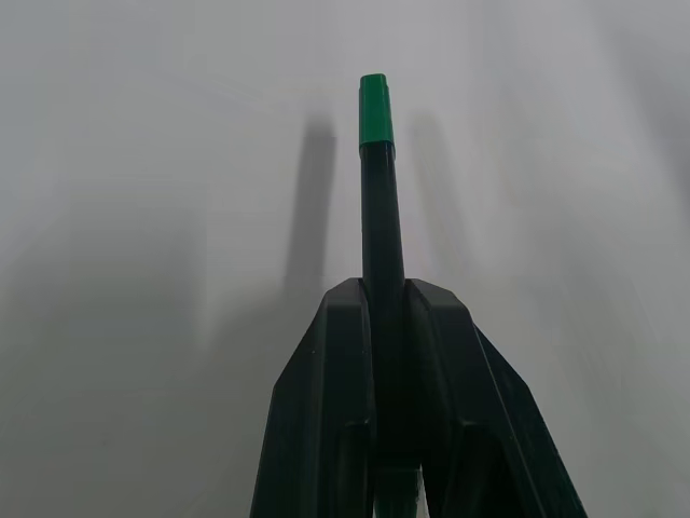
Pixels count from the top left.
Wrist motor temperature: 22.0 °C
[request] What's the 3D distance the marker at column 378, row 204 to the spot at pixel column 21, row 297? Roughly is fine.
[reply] ~11 cm
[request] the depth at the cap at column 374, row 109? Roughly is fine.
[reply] ~12 cm
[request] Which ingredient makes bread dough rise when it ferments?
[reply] Yeast
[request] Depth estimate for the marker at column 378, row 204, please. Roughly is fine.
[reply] ~10 cm
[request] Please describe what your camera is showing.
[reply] A black gripper holds a slim dark pen-like object with a green end over a plain, pale grey surface with soft shadows.
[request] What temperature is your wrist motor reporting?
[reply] My wrist motor is reporting 22.0 °C.
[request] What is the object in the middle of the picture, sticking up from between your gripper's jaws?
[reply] It looks like a dark marker or pen with a green end.
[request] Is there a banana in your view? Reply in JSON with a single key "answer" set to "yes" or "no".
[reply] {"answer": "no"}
